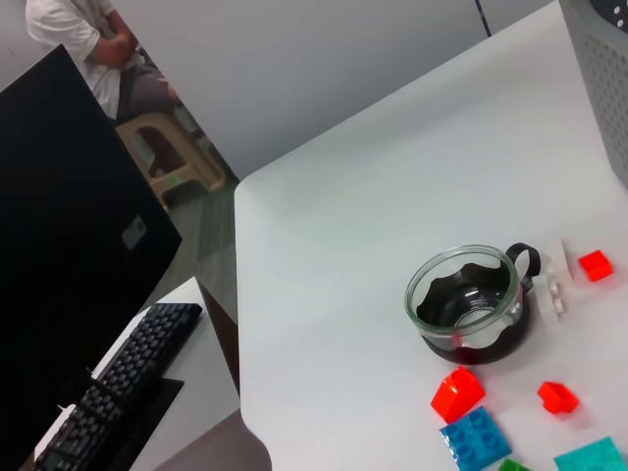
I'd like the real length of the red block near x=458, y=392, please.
3.3 cm.
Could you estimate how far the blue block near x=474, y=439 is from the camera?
34.9 cm.
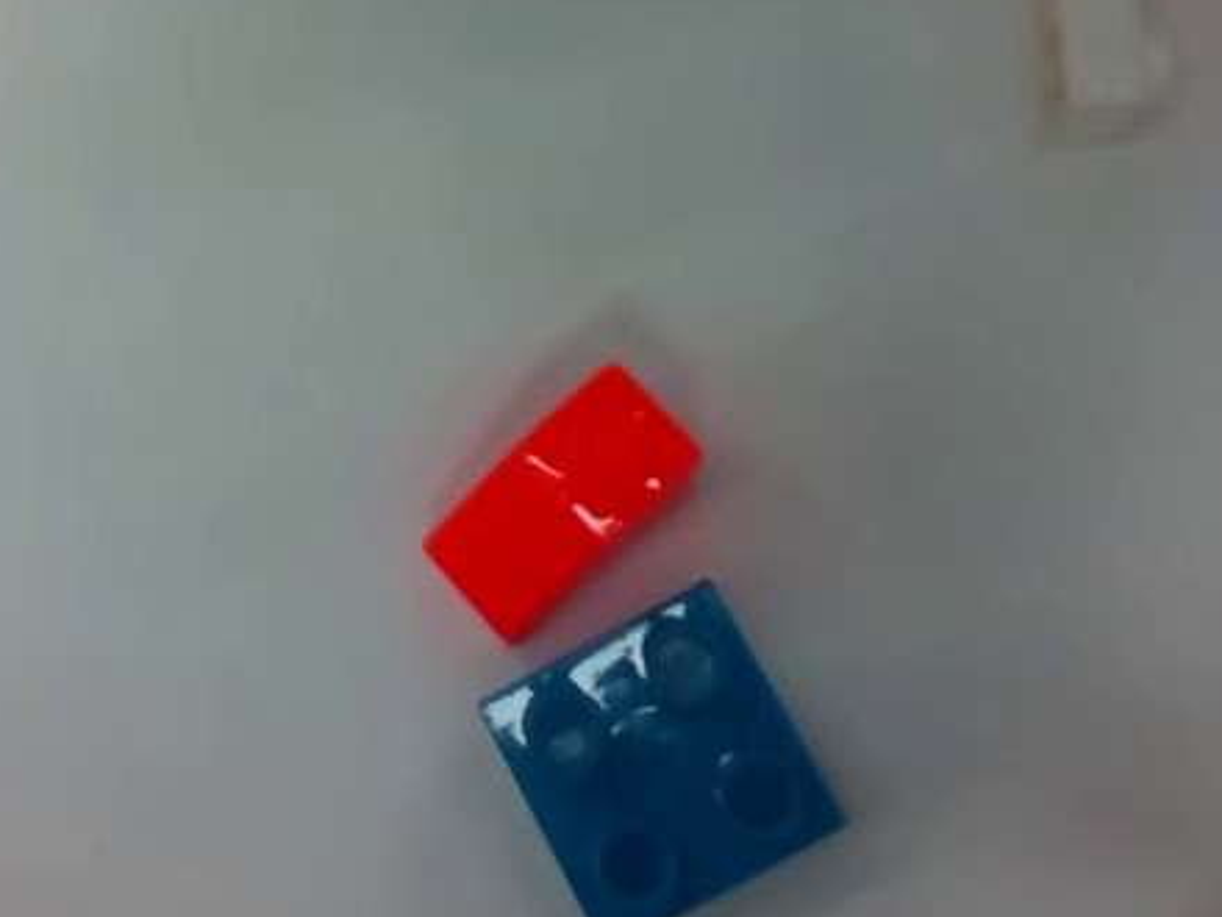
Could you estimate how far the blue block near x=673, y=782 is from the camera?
18.8 cm.
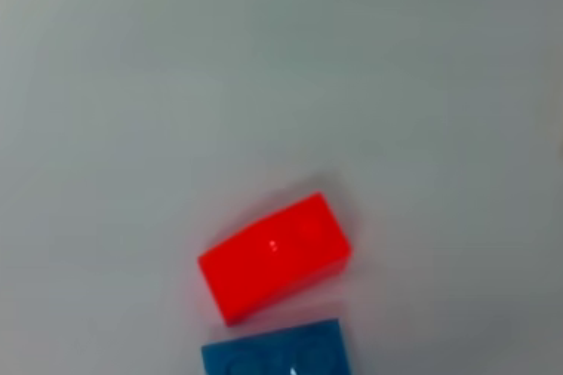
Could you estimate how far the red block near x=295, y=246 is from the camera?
19.4 cm.
